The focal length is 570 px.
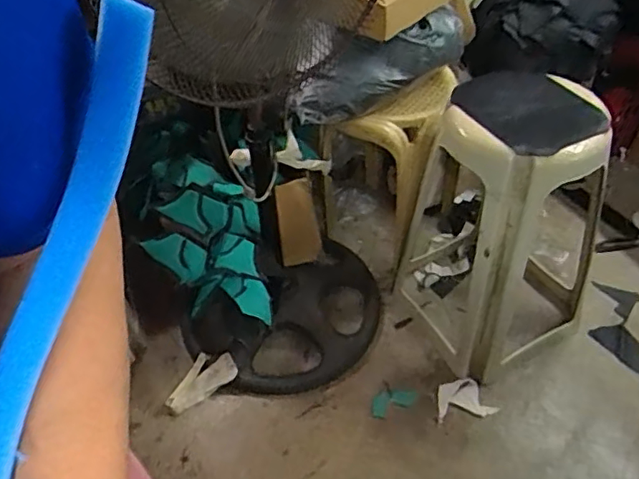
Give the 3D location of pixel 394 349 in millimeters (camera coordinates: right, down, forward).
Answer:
(168, 247, 1285)

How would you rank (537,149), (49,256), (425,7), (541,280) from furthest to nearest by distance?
(541,280) > (425,7) > (537,149) > (49,256)

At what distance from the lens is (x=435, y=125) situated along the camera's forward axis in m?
1.144

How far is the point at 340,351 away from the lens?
128.9 cm

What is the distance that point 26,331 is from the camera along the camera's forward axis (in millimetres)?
239

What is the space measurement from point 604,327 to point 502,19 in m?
0.723

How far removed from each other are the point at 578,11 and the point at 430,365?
2.658 feet

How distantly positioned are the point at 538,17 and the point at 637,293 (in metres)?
0.668

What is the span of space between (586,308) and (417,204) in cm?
48.5

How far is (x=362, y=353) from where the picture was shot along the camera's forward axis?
4.216 ft

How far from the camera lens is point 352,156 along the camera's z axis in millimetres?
1622

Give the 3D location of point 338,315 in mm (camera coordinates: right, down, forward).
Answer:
(45, 180, 1350)

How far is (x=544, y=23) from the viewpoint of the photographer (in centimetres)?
123.7

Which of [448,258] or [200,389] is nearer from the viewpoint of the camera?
[200,389]

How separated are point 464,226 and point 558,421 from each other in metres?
0.524

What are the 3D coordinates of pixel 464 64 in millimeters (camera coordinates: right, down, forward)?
(359, -434, 1416)

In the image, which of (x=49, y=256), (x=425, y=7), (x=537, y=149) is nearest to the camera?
(x=49, y=256)

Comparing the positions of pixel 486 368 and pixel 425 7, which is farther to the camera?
pixel 486 368

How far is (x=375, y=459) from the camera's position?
1.125m

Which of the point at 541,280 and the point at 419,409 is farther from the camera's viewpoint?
the point at 541,280

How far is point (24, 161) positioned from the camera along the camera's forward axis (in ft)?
0.673

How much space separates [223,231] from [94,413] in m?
0.914

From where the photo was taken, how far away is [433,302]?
4.451 feet
